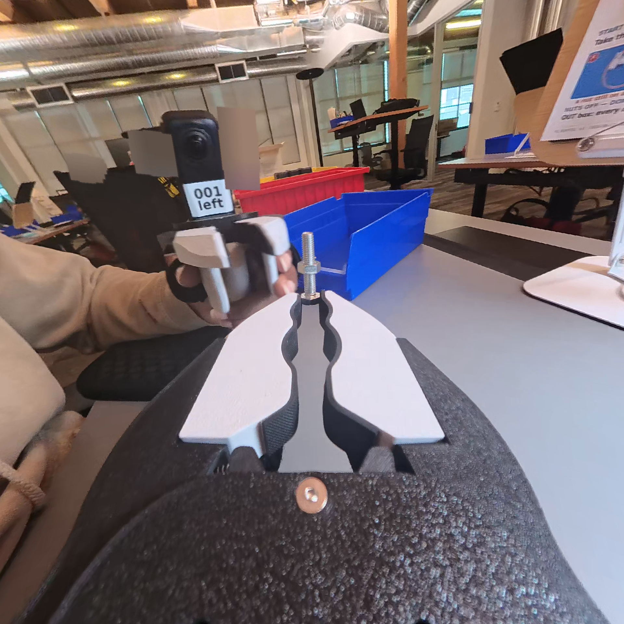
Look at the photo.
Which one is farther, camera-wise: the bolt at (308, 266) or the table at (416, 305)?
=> The table, by depth.
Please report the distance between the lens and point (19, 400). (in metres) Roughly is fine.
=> 0.22 m or so.
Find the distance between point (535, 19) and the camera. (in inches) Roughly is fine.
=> Point (535, 19) sits about 136 in away.
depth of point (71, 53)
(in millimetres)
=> Its depth is about 3707 mm.
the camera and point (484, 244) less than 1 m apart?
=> Yes
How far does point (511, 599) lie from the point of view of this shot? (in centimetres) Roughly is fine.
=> Approximately 4 cm.
